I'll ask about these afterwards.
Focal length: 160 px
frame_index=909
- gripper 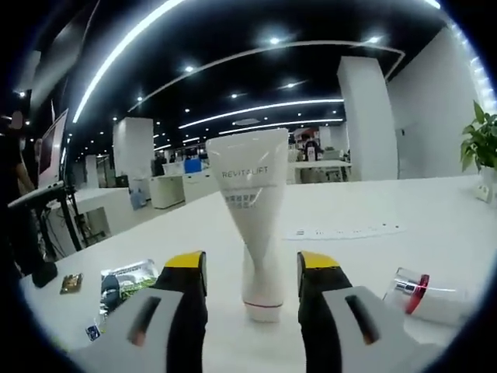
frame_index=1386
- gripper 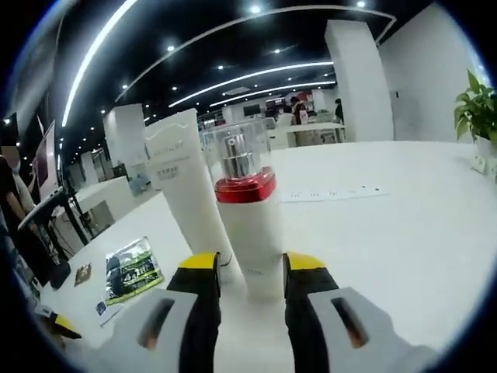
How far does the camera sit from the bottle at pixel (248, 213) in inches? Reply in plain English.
I'd estimate 4.0 inches.
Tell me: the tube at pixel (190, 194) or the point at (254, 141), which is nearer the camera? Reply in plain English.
Going with the point at (254, 141).
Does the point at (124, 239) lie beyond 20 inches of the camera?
No.
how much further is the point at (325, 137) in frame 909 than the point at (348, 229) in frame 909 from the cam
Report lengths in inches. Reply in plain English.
174.8 inches more distance.
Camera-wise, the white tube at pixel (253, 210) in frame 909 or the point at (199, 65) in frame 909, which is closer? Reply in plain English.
The white tube at pixel (253, 210) in frame 909, by the look of it.
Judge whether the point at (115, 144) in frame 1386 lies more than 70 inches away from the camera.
Yes.
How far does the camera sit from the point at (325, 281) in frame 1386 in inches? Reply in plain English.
I'd say 2.7 inches.
